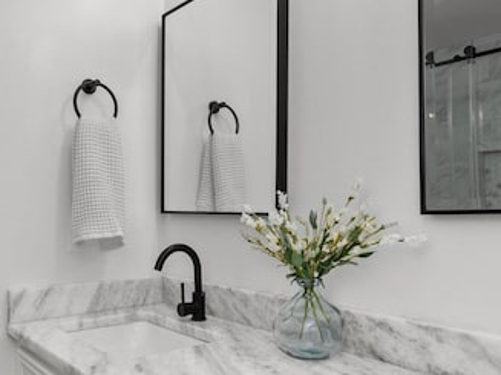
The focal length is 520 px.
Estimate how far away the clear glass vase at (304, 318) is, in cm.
119.2
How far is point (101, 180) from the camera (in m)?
1.606
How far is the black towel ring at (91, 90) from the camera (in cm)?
168.4
